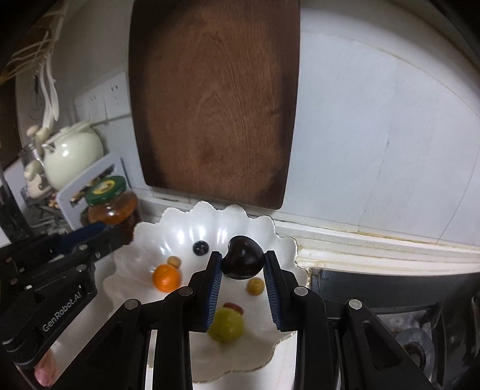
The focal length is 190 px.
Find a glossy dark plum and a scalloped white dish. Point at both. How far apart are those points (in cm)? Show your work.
Glossy dark plum: pixel (244, 260), depth ≈ 11.1 cm
Scalloped white dish: pixel (174, 236), depth ≈ 31.7 cm
Gap in the image plane ≈ 12.6 cm
Depth gap = 31.7 − 11.1 = 20.6 cm
Straight-line distance = √(gap in the image plane² + depth gap²) = √(12.6² + 20.6²) = 24.1 cm
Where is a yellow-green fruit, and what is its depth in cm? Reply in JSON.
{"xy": [225, 329], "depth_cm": 18.0}
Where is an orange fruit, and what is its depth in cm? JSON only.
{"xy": [167, 278], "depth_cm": 24.3}
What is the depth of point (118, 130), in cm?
31.5
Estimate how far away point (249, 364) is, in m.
0.136
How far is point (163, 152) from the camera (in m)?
0.284
